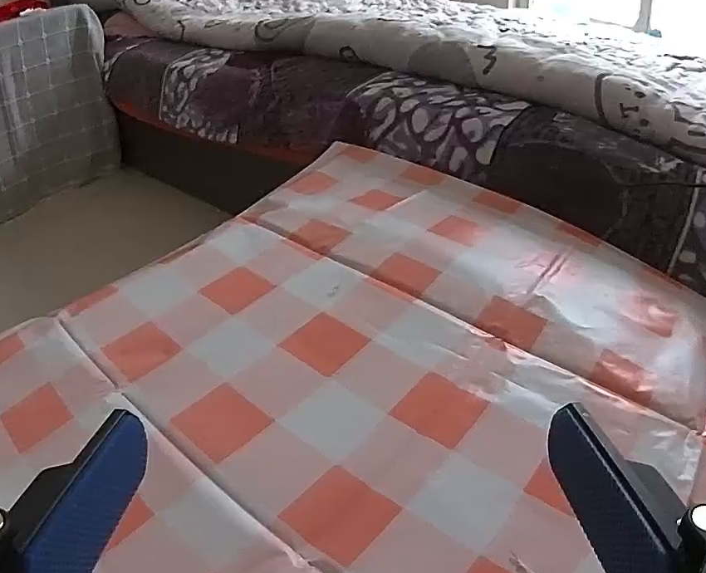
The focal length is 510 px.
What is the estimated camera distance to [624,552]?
0.07 meters

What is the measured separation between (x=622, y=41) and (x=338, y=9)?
3.117 feet

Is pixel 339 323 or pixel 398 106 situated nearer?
pixel 339 323

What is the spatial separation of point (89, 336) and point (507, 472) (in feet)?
1.21

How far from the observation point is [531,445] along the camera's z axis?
0.34 meters

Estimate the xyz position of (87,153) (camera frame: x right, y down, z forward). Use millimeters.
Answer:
(-757, -377, 1287)

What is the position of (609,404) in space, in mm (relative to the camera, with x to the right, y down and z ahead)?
(202, 94, 361)

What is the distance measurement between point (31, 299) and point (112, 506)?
1.02 m

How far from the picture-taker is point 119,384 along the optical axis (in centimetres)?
38.0

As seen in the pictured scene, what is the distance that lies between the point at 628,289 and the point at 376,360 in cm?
28.4

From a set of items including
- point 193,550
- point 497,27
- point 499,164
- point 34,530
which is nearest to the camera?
point 34,530

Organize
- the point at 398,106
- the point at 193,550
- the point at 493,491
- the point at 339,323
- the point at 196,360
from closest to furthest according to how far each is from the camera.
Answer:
the point at 193,550, the point at 493,491, the point at 196,360, the point at 339,323, the point at 398,106

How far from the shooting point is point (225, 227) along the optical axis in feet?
1.90

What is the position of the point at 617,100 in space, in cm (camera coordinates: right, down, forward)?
(36.5, -25.3, 60.4)

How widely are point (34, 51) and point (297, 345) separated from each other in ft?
3.94

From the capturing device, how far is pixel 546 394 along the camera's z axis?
14.81 inches

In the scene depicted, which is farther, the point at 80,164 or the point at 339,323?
the point at 80,164

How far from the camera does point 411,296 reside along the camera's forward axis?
47.6 centimetres

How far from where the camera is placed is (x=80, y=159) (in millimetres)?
1279

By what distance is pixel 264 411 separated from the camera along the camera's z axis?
366 mm

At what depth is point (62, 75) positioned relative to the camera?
1136mm

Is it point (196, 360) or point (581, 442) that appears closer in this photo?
point (581, 442)

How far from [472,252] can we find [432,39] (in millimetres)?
456
